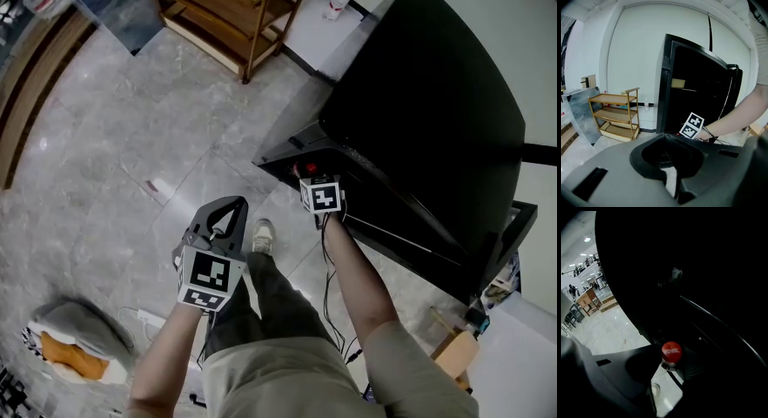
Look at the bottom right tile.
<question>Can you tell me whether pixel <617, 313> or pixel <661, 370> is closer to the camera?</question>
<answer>Pixel <661, 370></answer>
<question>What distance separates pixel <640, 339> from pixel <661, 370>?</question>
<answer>45.4 cm</answer>
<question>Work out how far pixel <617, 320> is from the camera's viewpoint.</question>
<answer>109.8 cm</answer>
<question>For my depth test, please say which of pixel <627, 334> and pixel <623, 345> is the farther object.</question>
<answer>Pixel <627, 334></answer>
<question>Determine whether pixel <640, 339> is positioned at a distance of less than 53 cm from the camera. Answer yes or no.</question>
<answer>No</answer>
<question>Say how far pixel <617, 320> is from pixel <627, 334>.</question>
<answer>49.3 cm</answer>
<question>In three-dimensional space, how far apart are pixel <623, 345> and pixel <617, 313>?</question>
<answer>85.1 cm</answer>
